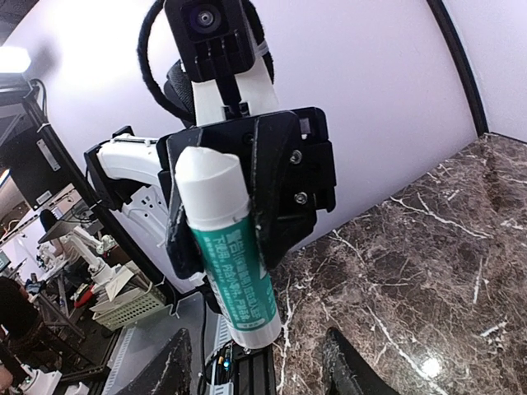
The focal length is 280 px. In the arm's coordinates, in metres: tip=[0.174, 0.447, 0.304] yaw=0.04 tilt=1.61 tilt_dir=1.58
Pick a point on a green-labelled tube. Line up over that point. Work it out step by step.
Green-labelled tube: at (230, 255)
Where the gripper would land: below the picture
Error right in the picture ≈ 0.008 m
Error up in the picture ≈ 0.009 m
Picture right, in the arm's axes = (cos(yaw), sin(yaw)) = (cos(0.04), sin(0.04)) = (0.999, 0.040)
Picture up, in the arm's axes = (-sin(yaw), cos(yaw)) = (-0.040, 0.999)
Move = error right × picture right + error up × picture up = 0.008 × (0.999, 0.040) + 0.009 × (-0.040, 0.999) = (0.008, 0.009) m
Target = tip + move = (0.174, 0.447) + (0.008, 0.009) = (0.182, 0.456) m
Length of the move = √(0.008² + 0.009²) = 0.012 m
Lined up before moving (within 0.02 m)? 0.012 < 0.02, so yes
